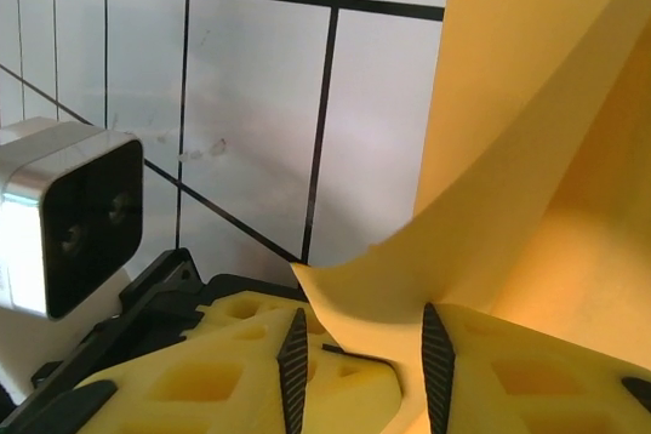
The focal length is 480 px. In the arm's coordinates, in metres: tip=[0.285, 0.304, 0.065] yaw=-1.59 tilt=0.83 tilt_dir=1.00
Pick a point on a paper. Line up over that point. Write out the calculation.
Paper: pixel (553, 0)
Where the gripper would land: (407, 310)
Error right in the image ≈ 0.017 m
Error up in the image ≈ 0.068 m
Image right, in the arm's axes = (cos(yaw), sin(yaw)) = (cos(-1.59), sin(-1.59)) = (-0.019, -1.000)
Image up, in the arm's axes = (-sin(yaw), cos(yaw)) = (1.000, -0.019)
Move = error right · image right + error up · image up = 0.017 · (-0.019, -1.000) + 0.068 · (1.000, -0.019) = (0.068, -0.018) m
Goal = tip + move = (0.285, 0.304) + (0.068, -0.018) = (0.353, 0.286) m
Distance to move = √(0.068² + (-0.018)²) = 0.070 m
Lined up before the move (within 0.02 m)? 0.070 ≥ 0.02, so no
